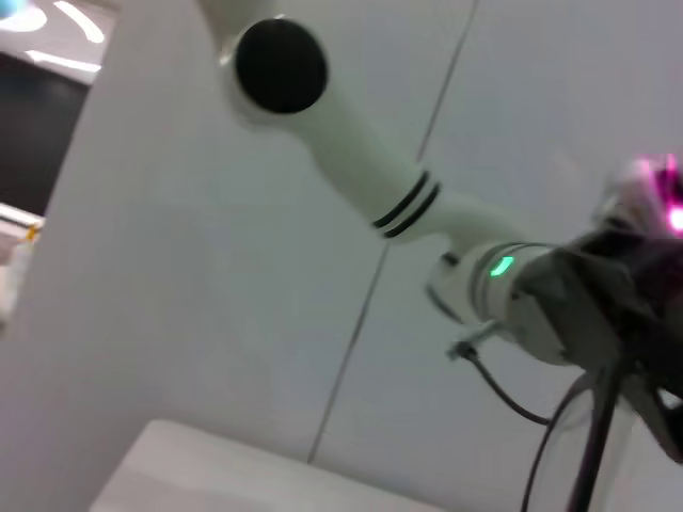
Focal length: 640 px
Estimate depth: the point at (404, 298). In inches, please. The camera is 29.4 inches from the point at (404, 298).
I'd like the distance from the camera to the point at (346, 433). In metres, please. It's about 0.749 metres away.
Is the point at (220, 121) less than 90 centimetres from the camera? yes
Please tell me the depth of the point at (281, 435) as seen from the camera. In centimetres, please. Maybe 73.7 centimetres.
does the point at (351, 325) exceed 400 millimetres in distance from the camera yes
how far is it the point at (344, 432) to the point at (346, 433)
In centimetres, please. Around 0.3 centimetres, point to point.
